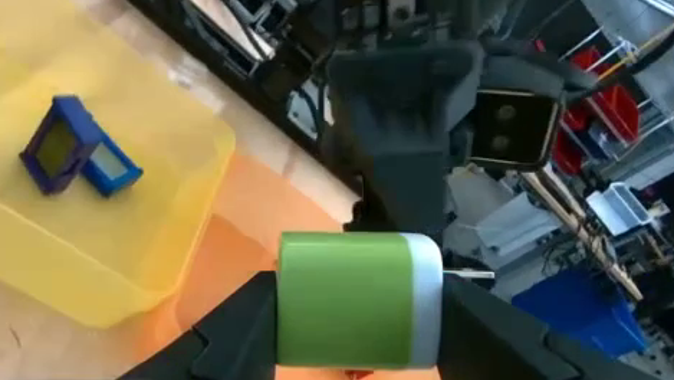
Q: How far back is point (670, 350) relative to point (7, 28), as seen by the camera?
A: approximately 428.9 cm
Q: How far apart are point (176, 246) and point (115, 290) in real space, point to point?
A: approximately 6.8 cm
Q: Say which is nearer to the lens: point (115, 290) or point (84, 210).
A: point (115, 290)
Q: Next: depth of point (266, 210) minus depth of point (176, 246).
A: approximately 13.3 cm
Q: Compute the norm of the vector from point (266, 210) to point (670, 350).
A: approximately 554.0 cm
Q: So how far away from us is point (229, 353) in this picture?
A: approximately 6.5 cm
